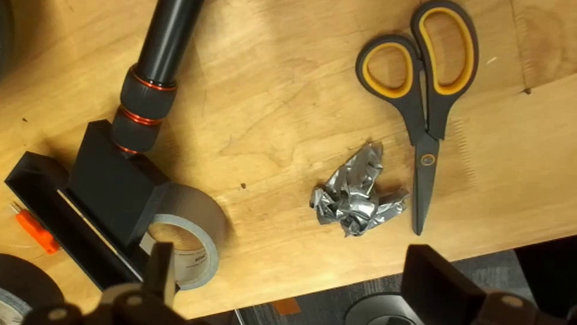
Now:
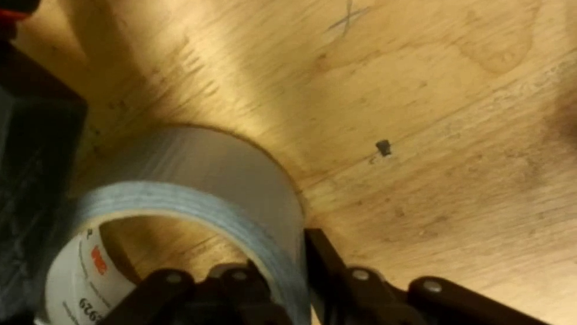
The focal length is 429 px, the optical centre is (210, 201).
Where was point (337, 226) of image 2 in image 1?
[226, 211]
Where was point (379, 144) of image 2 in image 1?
[241, 184]
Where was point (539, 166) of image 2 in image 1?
[298, 199]
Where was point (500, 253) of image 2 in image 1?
[286, 229]
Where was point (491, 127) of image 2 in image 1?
[281, 184]
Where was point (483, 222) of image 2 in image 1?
[280, 217]
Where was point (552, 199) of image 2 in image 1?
[303, 212]
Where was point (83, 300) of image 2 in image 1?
hidden
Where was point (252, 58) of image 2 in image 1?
[194, 147]
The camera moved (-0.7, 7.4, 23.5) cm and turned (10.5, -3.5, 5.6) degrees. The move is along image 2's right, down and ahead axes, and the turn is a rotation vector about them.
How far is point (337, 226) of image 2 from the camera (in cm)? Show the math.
In image 1: (226, 211)
Lens distortion: small
With the camera's turn undone = (226, 211) rotated by (-10.5, 3.5, -5.6) degrees = (258, 288)
Disparity in x = 258 - 337 = -79 px
Pixels from centre = 258 - 210 = 48 px
Depth = (focal length × move right - pixels from centre × move ahead) / disparity = (429 × (-0.7) - 48 × 23.5) / (-79) = (-300.3 - 1128) / (-79) = -1428.3 / (-79) = 18.1 cm
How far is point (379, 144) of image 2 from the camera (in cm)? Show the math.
In image 1: (241, 184)
Lens distortion: small
With the camera's turn undone = (241, 184) rotated by (-10.5, 3.5, -5.6) degrees = (270, 259)
Disparity in y = 259 - 144 = 115 px
Pixels from centre = 259 - 201 = 58 px
Depth = (focal length × move down - pixels from centre × move ahead) / disparity = (429 × 7.4 - 58 × 23.5) / 115 = (3174.6 - 1363) / 115 = 1811.6 / 115 = 15.8 cm
